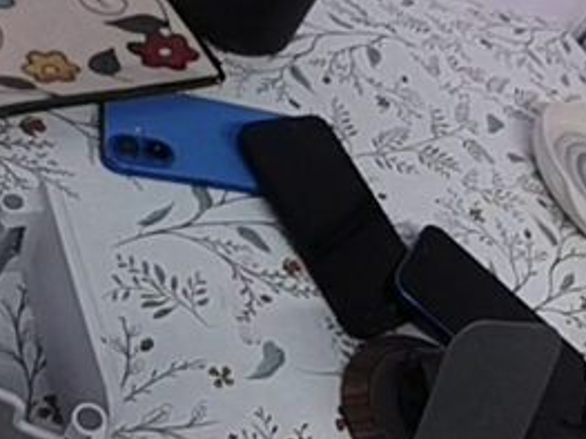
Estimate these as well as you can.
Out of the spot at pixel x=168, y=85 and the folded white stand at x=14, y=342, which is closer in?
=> folded white stand at x=14, y=342
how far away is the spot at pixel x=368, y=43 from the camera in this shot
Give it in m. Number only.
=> 0.63
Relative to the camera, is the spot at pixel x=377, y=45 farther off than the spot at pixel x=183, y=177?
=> yes
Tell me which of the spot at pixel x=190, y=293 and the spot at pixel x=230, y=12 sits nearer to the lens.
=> spot at pixel x=190, y=293
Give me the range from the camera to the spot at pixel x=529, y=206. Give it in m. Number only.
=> 0.57
